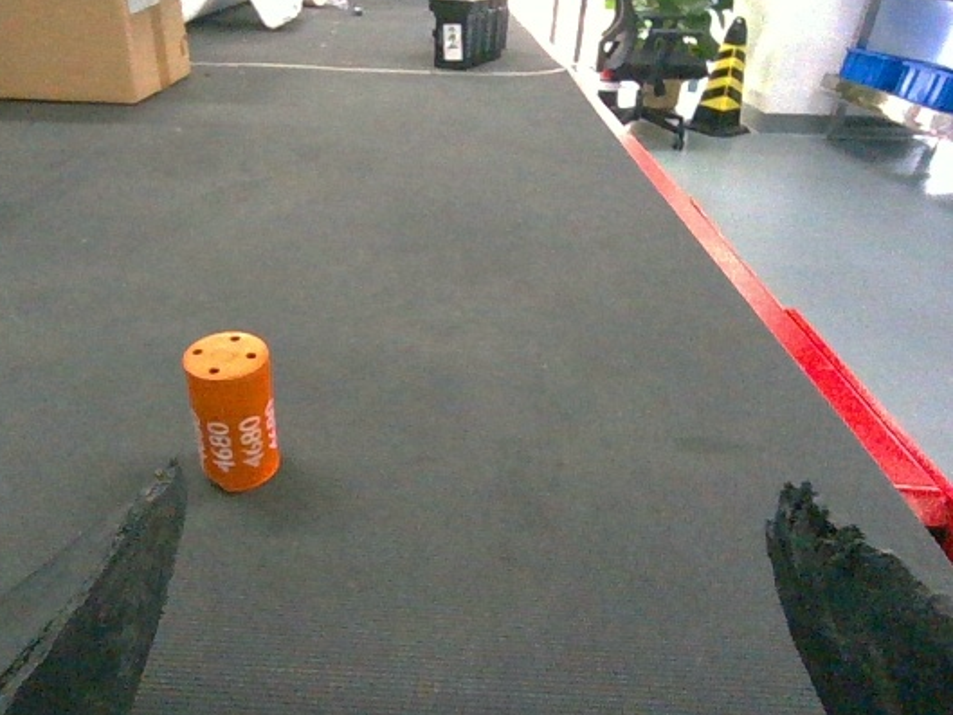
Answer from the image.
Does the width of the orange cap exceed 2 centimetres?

Yes.

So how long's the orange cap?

My estimate is 9.1 centimetres.

